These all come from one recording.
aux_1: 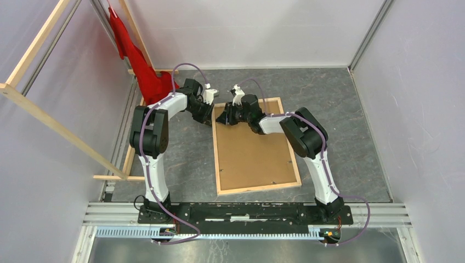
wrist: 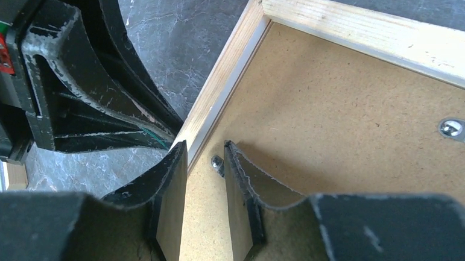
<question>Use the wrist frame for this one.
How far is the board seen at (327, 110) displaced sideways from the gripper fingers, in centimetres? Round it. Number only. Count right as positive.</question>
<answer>6</answer>
